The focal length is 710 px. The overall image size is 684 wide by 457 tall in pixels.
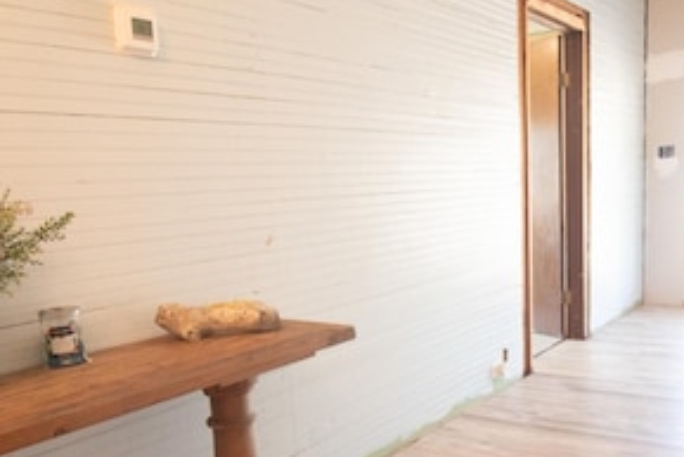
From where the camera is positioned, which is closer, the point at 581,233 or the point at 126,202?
the point at 126,202

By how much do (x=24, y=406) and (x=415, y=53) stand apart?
2.43 meters

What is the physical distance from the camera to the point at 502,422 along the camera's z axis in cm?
358

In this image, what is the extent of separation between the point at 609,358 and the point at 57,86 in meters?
3.89

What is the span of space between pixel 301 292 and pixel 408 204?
0.86m

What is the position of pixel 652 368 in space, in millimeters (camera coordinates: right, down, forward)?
(2006, 899, 4346)

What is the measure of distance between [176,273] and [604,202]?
4232 mm

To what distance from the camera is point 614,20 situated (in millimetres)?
5685

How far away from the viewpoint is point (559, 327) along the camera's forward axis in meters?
5.41

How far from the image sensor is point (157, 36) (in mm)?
2282

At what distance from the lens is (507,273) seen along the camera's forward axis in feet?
14.0

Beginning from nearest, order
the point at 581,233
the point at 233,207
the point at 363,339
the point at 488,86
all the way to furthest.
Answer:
the point at 233,207 < the point at 363,339 < the point at 488,86 < the point at 581,233

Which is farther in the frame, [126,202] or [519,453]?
[519,453]

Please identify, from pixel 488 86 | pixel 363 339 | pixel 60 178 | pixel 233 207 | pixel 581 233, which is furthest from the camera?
pixel 581 233

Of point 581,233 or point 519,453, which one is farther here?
point 581,233

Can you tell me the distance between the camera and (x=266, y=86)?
264 cm

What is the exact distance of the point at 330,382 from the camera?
115 inches

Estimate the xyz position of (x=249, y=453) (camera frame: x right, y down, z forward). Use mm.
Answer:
(-274, 682, 2121)

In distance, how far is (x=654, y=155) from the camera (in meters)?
6.40

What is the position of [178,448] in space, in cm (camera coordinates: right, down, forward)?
(-53, 72, 232)

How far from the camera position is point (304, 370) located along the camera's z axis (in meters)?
2.79

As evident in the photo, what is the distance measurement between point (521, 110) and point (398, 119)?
1.35m

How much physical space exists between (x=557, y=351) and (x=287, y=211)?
9.89 feet
